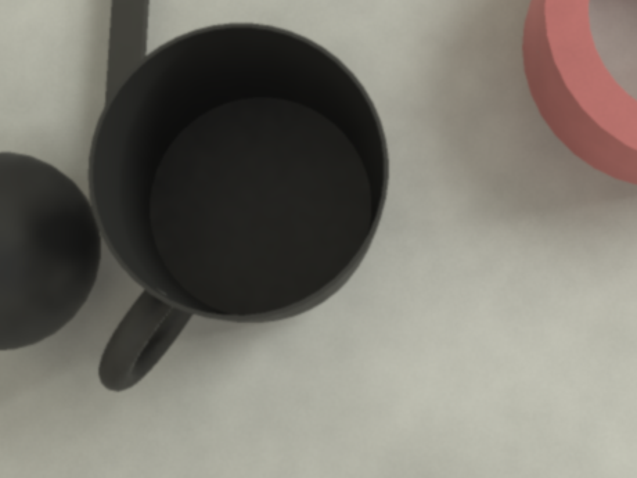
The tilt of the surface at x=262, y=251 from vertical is 90°.
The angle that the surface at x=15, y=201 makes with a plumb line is 55°.
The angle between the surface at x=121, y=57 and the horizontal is 0°.
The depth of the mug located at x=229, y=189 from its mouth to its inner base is 9 cm.
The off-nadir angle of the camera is 6°.
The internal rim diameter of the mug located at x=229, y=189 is 8 cm.
